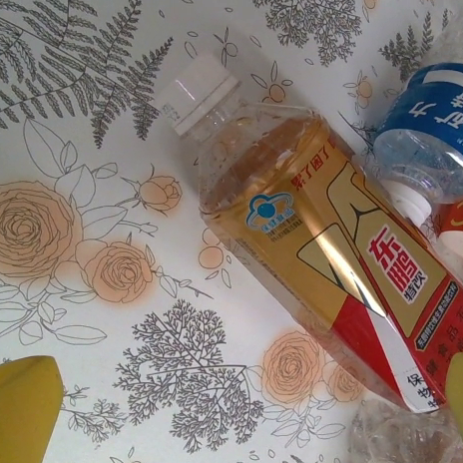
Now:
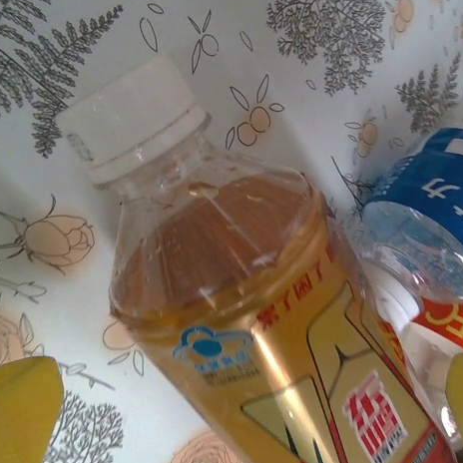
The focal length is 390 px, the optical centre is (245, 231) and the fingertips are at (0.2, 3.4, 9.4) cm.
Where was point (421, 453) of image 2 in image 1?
[446, 296]
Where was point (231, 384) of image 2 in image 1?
[286, 236]
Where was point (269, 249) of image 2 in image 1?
[291, 144]
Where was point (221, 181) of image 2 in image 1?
[254, 115]
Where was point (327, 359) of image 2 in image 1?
[346, 213]
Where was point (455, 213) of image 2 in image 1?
[436, 122]
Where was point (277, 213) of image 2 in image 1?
[292, 125]
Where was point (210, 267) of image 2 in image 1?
[257, 161]
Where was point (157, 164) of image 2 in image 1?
[213, 113]
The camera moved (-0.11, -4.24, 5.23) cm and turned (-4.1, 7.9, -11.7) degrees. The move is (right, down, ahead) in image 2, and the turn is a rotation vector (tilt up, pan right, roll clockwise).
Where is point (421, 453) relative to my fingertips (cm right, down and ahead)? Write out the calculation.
Match in image 1: (446, 296)
Lens distortion: small
Without the rotation = (446, 296) rotated by (4.1, -7.9, 11.7) degrees = (367, 296)
Parallax in y = 296 - 453 = -157 px
Pixels from centre = 296 - 231 = 65 px
Depth = (focal length * move down - pixels from centre * move ahead) / parallax = (390 * (-4.24) - 65 * 5.23) / (-157) = (-1653.6 - 339.95) / (-157) = -1993.55 / (-157) = 12.7 cm
Right of the camera = (x - centre x) * depth / focal length = (421 - 245) * 12.7 / 390 = 5.7 cm
Down from the camera = (y - centre y) * depth / focal length = (453 - 231) * 12.7 / 390 = 7.2 cm
From the fingertips = (right, down, depth) - fingertips = (5.7, 7.2, 12.7) - (0.2, 3.4, 9.4) = (5.5, 3.8, 3.3) cm
If I closed now, would that point be between the fingertips? no
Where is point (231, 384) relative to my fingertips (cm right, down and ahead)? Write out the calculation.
Match in image 1: (286, 236)
Lens distortion: small
Without the rotation = (286, 236) rotated by (4.1, -7.9, 11.7) degrees = (233, 211)
Parallax in y = 211 - 384 = -173 px
Pixels from centre = 211 - 231 = -20 px
Depth = (focal length * move down - pixels from centre * move ahead) / parallax = (390 * (-4.24) - (-20) * 5.23) / (-173) = (-1653.6 - (-104.6)) / (-173) = -1549 / (-173) = 9.0 cm
Right of the camera = (x - centre x) * depth / focal length = (231 - 245) * 9.0 / 390 = -0.3 cm
Down from the camera = (y - centre y) * depth / focal length = (384 - 231) * 9.0 / 390 = 3.5 cm
From the fingertips = (right, down, depth) - fingertips = (-0.3, 3.5, 9.0) - (0.2, 3.4, 9.4) = (-0.5, 0.1, -0.4) cm
If I closed now, would that point be between the fingertips? yes
